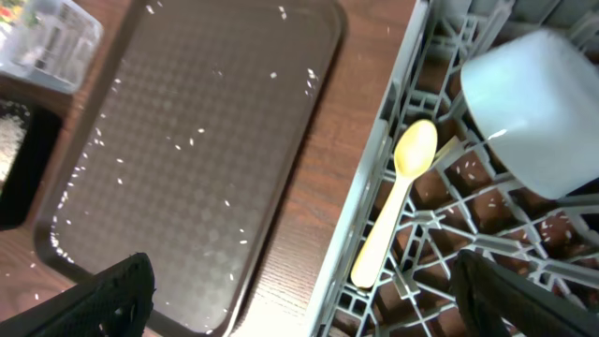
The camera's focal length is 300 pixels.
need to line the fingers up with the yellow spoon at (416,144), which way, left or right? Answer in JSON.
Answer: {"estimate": "right"}
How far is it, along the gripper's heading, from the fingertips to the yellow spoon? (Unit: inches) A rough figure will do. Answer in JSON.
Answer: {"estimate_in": 7}
